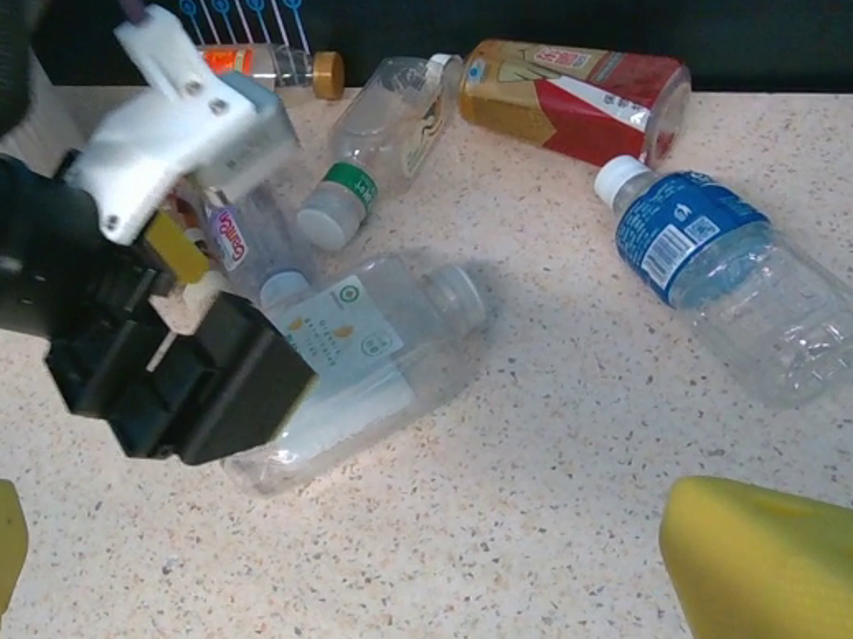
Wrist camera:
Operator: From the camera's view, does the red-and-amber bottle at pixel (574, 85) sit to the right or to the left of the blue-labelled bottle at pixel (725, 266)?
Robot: left
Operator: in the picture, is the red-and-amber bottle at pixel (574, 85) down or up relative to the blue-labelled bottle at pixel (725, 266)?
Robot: up
